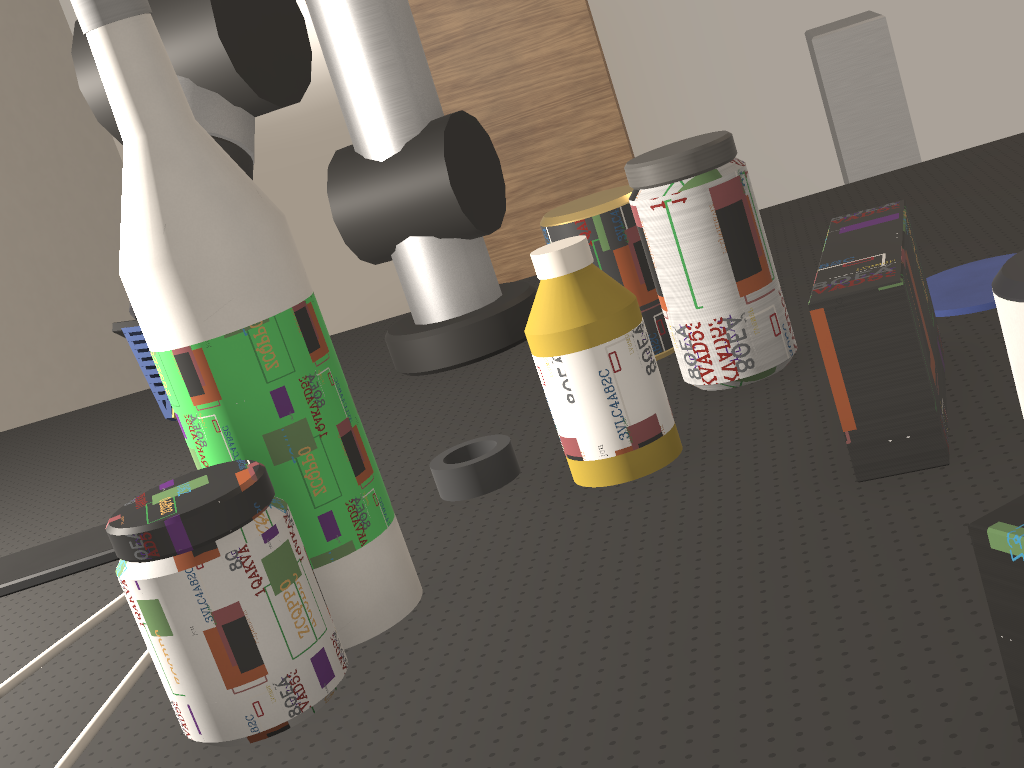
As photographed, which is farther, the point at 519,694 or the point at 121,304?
the point at 121,304

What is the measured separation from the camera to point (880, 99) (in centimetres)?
241.2

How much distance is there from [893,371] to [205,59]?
44.4cm

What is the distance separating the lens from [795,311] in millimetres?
914

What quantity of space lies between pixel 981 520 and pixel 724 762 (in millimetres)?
117

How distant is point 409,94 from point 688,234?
0.37 meters

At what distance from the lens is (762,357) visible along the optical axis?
78.5 centimetres

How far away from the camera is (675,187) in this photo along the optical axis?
0.76m

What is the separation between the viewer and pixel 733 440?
2.326 ft

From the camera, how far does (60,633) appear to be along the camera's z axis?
762mm

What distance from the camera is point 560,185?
6.858 ft

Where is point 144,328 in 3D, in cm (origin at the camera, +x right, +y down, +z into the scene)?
(-15.8, -2.4, 59.1)

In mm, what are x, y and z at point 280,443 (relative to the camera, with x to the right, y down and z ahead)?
(-99, 25, 588)

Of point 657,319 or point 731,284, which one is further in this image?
point 657,319

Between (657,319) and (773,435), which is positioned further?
(657,319)

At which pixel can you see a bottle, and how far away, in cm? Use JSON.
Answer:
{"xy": [243, 328], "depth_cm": 57.6}

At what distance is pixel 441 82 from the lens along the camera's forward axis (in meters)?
2.07

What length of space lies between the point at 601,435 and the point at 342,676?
7.77 inches
